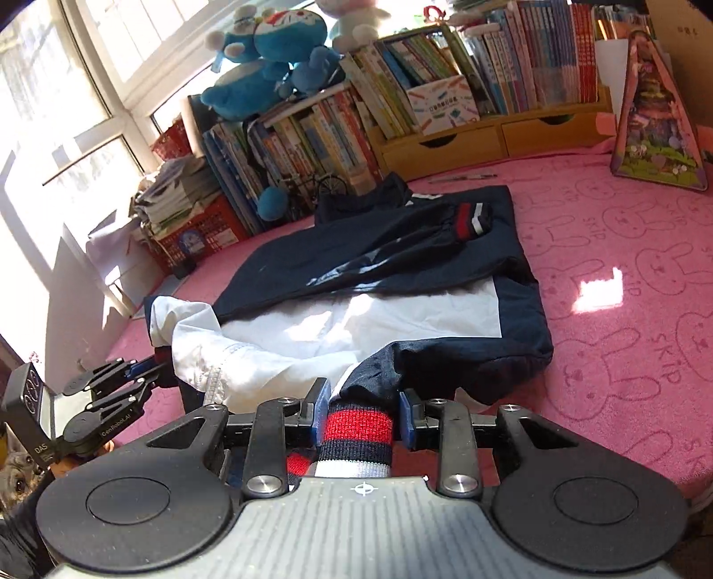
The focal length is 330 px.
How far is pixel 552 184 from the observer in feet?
1.48

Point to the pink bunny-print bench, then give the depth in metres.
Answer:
(624, 267), 0.280 metres

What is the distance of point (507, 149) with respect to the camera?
553 mm

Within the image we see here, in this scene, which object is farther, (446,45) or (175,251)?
(175,251)

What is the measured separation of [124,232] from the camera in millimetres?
788

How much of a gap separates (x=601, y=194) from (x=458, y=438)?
495 mm

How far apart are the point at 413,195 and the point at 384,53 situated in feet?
1.07

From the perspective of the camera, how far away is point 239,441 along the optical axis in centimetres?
8.2

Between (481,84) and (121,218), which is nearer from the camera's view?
(481,84)

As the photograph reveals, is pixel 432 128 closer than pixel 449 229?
No

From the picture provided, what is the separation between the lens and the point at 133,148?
830 mm

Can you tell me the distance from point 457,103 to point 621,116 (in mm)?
301

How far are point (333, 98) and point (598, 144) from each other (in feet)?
1.76

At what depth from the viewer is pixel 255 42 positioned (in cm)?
49.9

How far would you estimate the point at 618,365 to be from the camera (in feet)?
0.70

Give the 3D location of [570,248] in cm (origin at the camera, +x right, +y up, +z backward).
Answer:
(24.3, 6.9, -33.8)

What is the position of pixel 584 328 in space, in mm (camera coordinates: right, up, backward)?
(198, -20, -254)

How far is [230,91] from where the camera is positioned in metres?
0.56
